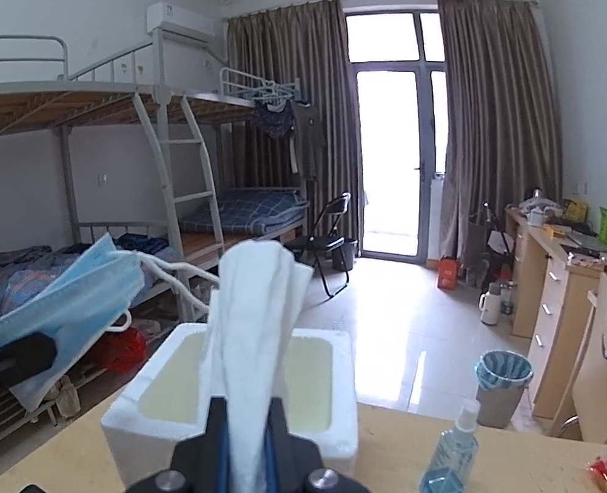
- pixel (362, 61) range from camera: 3.45m.
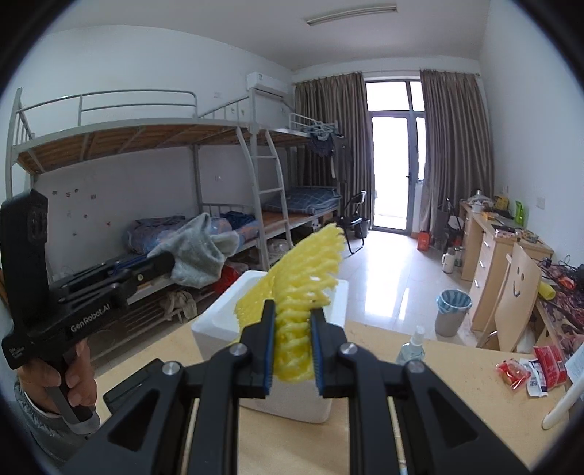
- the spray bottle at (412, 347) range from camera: 0.27m.
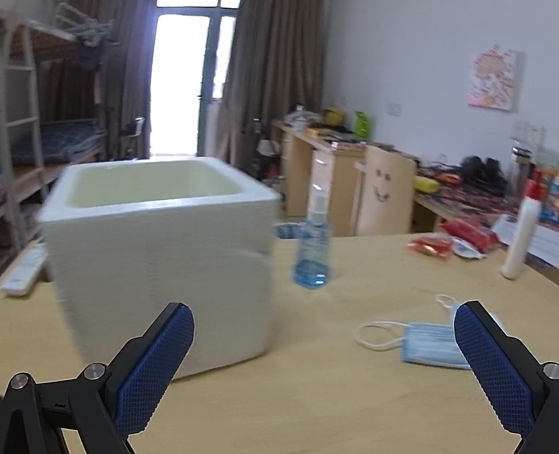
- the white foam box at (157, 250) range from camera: 0.20m.
